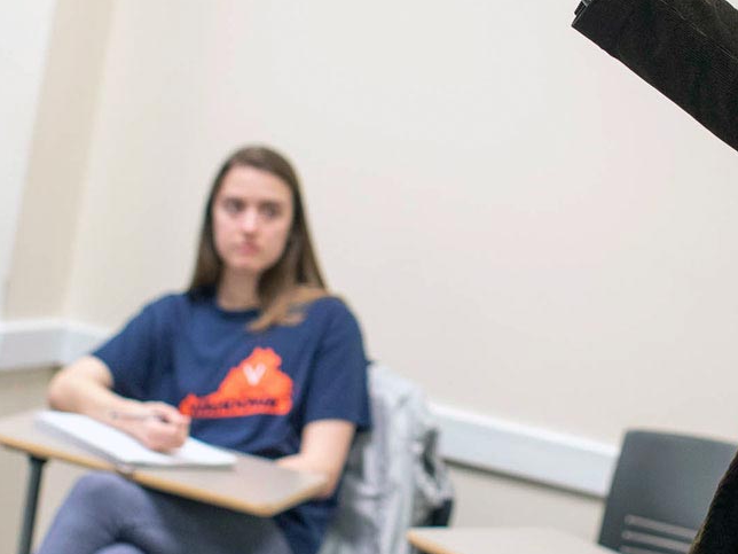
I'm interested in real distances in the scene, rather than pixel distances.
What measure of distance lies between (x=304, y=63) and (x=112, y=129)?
592 mm

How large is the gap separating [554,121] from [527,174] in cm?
15

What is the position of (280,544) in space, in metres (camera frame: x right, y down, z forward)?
(-0.18, 0.54, 2.98)

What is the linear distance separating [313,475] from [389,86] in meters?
1.18

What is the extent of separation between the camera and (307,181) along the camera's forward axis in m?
3.81

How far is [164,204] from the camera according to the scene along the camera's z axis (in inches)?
157

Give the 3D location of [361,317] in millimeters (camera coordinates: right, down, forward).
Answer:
(-18, 102, 3754)

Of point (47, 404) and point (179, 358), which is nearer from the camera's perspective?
point (179, 358)

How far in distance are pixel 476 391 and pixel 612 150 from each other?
681 millimetres

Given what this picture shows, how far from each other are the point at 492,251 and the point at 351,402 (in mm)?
640

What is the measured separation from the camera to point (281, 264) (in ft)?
11.1

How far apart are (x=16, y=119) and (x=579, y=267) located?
149cm

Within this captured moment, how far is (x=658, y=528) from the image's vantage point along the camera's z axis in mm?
3091

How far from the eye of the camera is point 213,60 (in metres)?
3.92

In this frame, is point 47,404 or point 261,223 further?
point 47,404

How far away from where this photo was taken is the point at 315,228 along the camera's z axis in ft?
12.5

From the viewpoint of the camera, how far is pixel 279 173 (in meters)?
3.31

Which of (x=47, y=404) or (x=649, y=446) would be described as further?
(x=47, y=404)

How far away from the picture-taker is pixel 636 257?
3418 mm

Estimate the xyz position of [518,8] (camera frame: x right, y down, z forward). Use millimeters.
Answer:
(370, -664, 3560)

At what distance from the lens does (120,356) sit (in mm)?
3333
